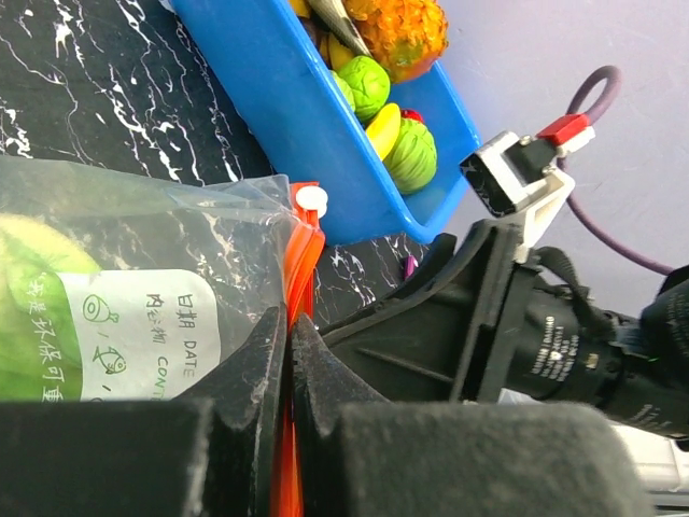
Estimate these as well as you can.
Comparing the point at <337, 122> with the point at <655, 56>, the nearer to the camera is the point at <337, 122>.
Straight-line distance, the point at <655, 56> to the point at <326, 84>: 43.2 cm.
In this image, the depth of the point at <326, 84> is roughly 40.5 cm.
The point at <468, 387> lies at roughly 22.1 cm from the camera.
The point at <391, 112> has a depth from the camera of 52.9 cm.
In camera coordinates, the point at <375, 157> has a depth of 42.2 cm.
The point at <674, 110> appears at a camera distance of 59.7 cm.
